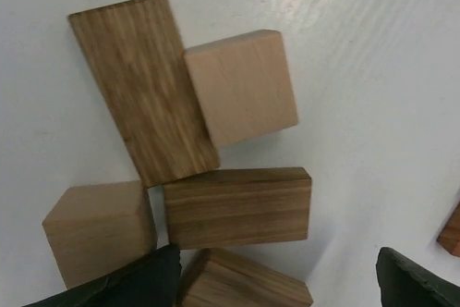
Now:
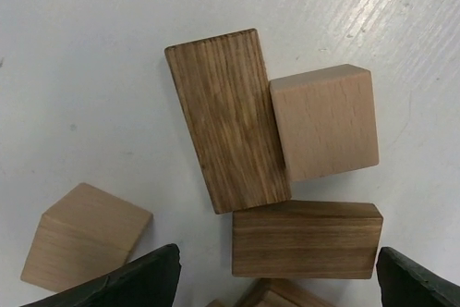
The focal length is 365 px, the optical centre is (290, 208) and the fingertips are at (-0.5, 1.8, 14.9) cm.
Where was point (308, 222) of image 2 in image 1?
[240, 189]
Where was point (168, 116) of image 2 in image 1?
[83, 90]
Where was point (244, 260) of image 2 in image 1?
[180, 232]
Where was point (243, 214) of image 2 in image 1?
[173, 186]
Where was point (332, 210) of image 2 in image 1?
[262, 176]
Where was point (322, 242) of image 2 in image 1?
[255, 207]
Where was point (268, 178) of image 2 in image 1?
[194, 147]
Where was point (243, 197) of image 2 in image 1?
[171, 169]
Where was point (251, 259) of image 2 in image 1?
[187, 231]
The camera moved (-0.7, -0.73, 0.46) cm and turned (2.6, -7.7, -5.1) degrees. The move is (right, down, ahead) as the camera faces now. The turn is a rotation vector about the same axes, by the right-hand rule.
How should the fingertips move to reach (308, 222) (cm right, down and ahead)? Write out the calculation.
Same point in image 1: (240, 189)
Lens distortion: small
Corrected for the turn = (240, 189) rotated by (-2.6, 7.7, 5.1) degrees = (290, 204)
Shift in x = 290 − 308 = -18 px
Pixels from centre = 290 − 290 = 0 px
Depth = (focal length × move right − pixels from centre × move ahead) ÷ shift = (365 × (-0.7) − 0 × 0.46) ÷ (-18) = (-255.5 − 0) ÷ (-18) = -255.5 ÷ (-18) = 14.2 cm
Right of the camera = (x − centre x) × depth ÷ focal length = (308 − 290) × 14.2 ÷ 365 = 0.7 cm
Down from the camera = (y − centre y) × depth ÷ focal length = (222 − 208) × 14.2 ÷ 365 = 0.5 cm
Offset = (right, down, depth) − fingertips = (0.7, 0.5, 14.2) − (-0.5, 1.8, 14.9) = (1.2, -1.3, -0.7) cm
Between the fingers? maybe
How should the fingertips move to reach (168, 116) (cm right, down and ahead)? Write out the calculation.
Same point in image 1: (83, 90)
Lens distortion: small
Corrected for the turn = (83, 90) rotated by (-2.6, 7.7, 5.1) degrees = (155, 100)
Shift in y = 100 − 116 = -16 px
Pixels from centre = 100 − 208 = -108 px
Depth = (focal length × move down − pixels from centre × move ahead) ÷ shift = (365 × (-0.73) − (-108) × 0.46) ÷ (-16) = (-266.45 − (-49.68)) ÷ (-16) = -216.77 ÷ (-16) = 13.5 cm
Right of the camera = (x − centre x) × depth ÷ focal length = (168 − 290) × 13.5 ÷ 365 = -4.5 cm
Down from the camera = (y − centre y) × depth ÷ focal length = (116 − 208) × 13.5 ÷ 365 = -3.4 cm
Offset = (right, down, depth) − fingertips = (-4.5, -3.4, 13.5) − (-0.5, 1.8, 14.9) = (-4.0, -5.2, -1.4) cm
Between the fingers? no
